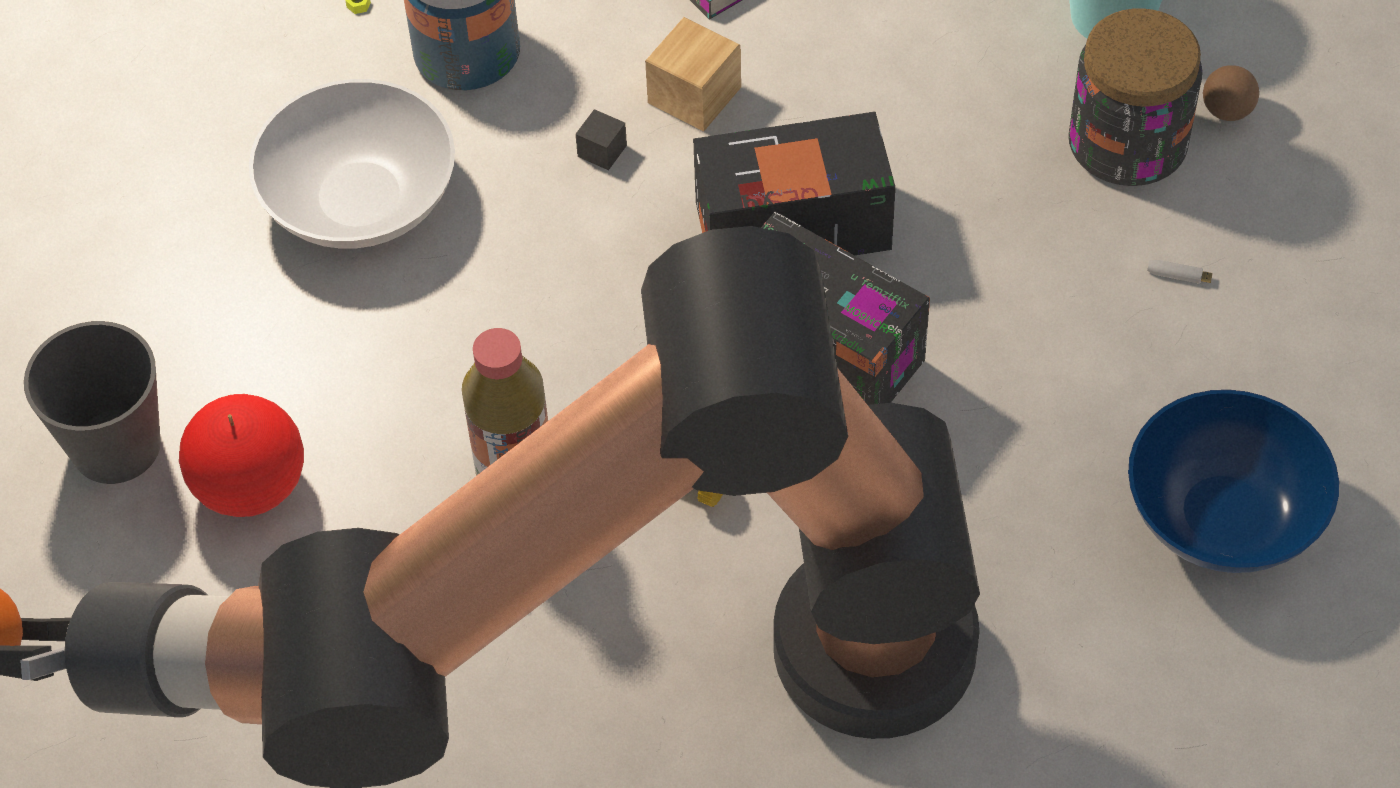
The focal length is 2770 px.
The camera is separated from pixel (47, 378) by 1.81 metres.
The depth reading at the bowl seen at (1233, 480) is 1.82 metres.
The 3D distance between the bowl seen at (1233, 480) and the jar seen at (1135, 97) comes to 0.27 metres.
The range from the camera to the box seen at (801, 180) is 1.88 metres.
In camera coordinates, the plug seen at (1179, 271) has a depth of 1.91 metres.
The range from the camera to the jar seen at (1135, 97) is 1.88 metres.
